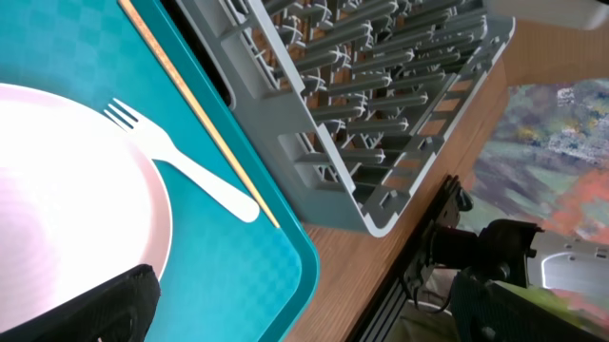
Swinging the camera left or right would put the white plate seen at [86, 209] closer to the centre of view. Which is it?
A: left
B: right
A
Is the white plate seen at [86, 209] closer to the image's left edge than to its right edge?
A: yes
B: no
A
